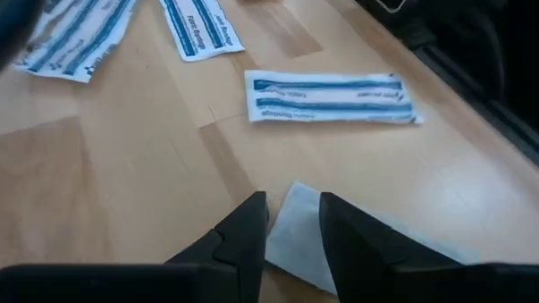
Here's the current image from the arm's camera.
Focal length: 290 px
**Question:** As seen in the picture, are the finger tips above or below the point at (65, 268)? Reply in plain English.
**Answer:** The finger tips appear above the point at (65, 268) in the picture.

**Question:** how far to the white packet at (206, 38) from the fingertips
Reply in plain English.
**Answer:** It measures 97 mm.

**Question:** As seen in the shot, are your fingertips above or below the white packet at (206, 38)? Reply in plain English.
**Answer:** In the shot, the fingertips are below the white packet at (206, 38).

